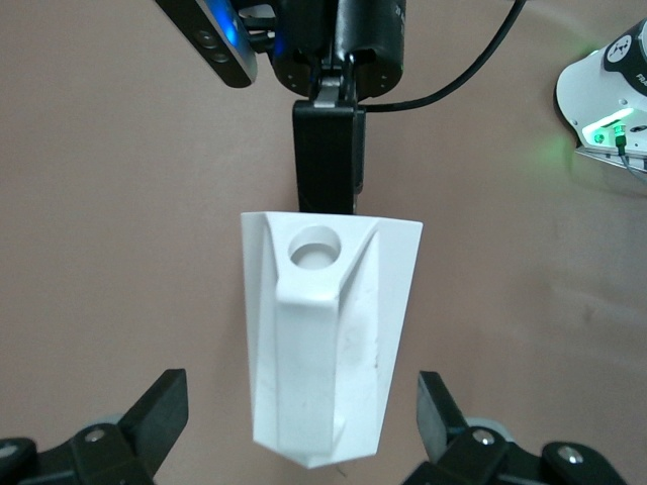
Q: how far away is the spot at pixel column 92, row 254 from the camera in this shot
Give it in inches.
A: 19.6 in
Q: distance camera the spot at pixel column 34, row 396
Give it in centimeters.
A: 46.2 cm
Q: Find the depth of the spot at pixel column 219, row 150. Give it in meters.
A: 0.552 m
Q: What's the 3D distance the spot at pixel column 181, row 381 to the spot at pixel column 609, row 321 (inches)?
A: 27.7 in
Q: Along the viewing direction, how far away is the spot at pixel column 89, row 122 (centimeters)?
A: 52.5 cm
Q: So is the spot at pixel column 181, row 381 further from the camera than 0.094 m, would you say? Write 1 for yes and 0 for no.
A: 1
